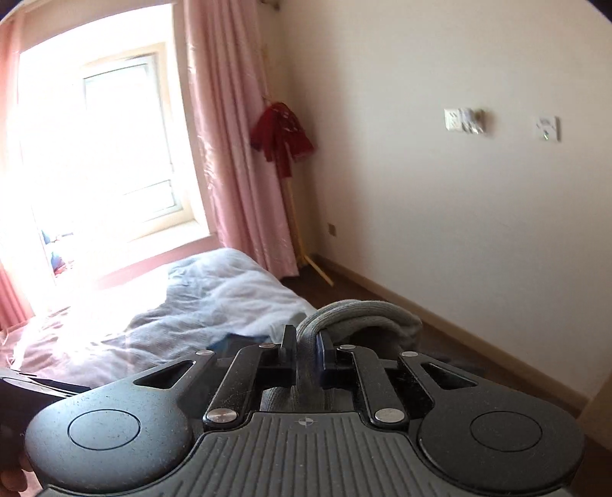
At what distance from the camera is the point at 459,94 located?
0.849m

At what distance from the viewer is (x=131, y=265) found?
1622 millimetres

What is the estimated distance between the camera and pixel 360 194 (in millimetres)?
1585

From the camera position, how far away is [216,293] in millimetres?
905

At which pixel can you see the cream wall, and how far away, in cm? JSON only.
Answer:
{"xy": [459, 229], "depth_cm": 110.2}

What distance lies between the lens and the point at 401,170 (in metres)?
1.271

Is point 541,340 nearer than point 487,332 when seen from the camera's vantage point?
Yes

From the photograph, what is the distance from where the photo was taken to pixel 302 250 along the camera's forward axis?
2.009m

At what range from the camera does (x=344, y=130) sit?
1477mm

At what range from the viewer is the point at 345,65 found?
1.255m

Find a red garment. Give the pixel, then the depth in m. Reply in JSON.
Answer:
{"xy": [283, 134], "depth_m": 1.655}

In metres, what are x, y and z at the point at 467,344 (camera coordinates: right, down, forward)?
(0.793, 0.381, 1.213)

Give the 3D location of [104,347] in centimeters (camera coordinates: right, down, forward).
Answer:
(-64.2, 25.5, 72.1)

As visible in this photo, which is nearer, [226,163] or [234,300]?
[234,300]

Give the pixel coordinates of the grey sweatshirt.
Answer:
[360,314]

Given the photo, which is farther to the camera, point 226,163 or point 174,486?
point 226,163

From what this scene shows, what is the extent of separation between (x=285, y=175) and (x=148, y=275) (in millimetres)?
1043

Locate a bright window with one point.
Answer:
(96,153)

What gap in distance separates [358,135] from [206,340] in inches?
49.63

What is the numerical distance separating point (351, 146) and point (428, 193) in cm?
54.4

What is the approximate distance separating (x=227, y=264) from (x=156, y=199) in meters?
1.658
